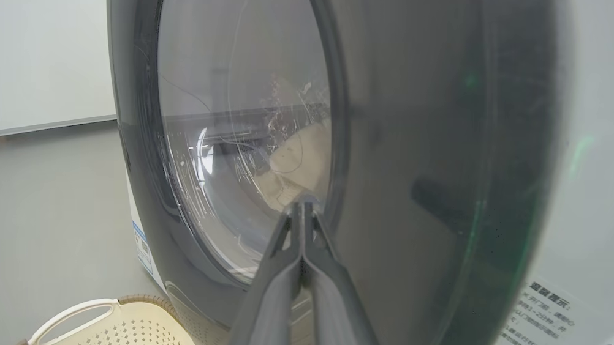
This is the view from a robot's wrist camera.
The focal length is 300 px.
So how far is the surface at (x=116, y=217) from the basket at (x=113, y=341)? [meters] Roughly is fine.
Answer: 0.40 meters
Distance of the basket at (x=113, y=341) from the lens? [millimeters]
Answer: 368 millimeters
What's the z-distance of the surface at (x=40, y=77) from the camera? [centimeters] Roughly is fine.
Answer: 78 centimeters
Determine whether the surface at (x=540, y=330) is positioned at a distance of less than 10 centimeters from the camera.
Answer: Nope
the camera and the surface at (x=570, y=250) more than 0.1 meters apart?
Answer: Yep
